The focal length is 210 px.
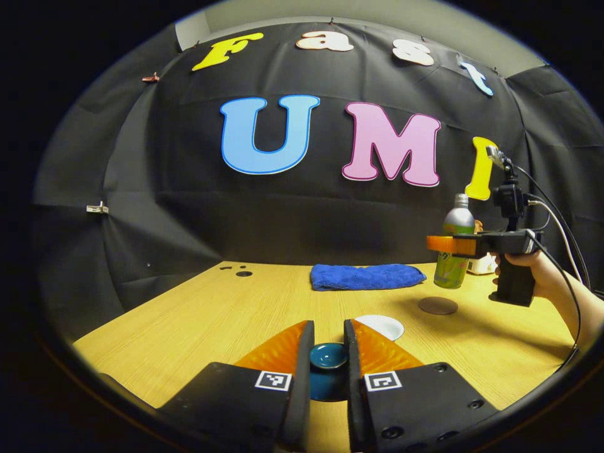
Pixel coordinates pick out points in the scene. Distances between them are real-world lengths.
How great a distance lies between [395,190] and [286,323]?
0.56 meters

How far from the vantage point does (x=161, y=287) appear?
58.1cm

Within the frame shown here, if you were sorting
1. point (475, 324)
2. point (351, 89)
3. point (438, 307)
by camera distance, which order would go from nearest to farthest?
point (475, 324), point (438, 307), point (351, 89)

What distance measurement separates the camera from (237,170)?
60.8 cm

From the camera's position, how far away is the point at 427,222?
2.053ft

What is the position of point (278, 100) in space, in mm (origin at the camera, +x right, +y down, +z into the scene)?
(-95, -481, 554)

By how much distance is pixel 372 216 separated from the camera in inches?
25.07

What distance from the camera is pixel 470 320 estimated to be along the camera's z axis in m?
0.25

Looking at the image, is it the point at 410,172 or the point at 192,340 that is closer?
the point at 192,340

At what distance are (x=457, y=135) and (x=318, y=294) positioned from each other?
840 mm

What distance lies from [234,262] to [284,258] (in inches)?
7.56

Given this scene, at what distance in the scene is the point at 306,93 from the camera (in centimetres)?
54.9

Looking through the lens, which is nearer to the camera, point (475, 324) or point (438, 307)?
point (475, 324)

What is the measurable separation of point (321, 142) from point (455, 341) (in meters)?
0.67

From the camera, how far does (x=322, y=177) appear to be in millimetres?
614

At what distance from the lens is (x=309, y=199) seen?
2.084ft

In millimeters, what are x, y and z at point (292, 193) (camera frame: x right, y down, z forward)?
(-32, -119, 632)

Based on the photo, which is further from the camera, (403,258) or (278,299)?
(403,258)

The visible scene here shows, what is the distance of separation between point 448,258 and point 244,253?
0.62 m

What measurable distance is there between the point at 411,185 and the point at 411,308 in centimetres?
46.4

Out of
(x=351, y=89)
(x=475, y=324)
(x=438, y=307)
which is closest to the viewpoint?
(x=475, y=324)

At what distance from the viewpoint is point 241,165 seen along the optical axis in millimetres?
599

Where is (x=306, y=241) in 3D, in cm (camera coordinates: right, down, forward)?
(1.3, 5.9, 67.3)
